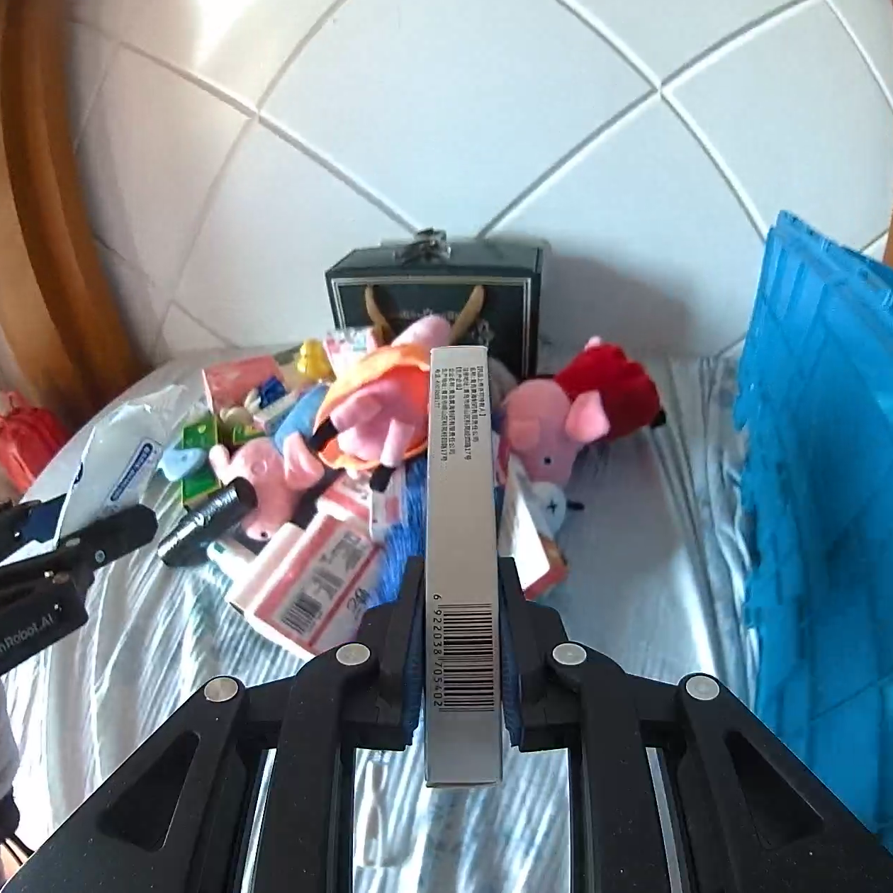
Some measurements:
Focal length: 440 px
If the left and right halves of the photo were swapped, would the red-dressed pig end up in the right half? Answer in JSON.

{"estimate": "no"}

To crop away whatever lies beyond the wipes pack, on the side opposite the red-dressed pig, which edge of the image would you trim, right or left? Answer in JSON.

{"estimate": "left"}

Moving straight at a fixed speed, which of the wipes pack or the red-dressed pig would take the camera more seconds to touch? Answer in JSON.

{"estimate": "the red-dressed pig"}

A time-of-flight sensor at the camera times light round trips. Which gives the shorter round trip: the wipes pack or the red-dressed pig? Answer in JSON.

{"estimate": "the wipes pack"}

